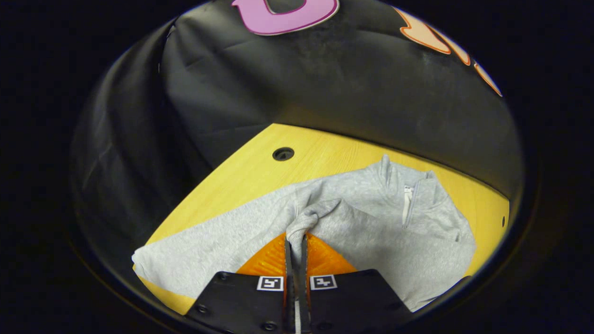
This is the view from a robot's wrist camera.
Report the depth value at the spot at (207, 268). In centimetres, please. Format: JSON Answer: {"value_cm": 15.5}
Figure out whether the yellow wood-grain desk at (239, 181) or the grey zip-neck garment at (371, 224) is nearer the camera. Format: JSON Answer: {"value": "grey zip-neck garment"}
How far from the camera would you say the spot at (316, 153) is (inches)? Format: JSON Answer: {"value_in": 14.0}
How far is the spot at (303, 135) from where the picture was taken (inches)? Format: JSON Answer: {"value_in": 16.5}
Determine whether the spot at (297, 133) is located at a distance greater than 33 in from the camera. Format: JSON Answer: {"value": false}
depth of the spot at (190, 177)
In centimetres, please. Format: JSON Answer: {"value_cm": 67.2}
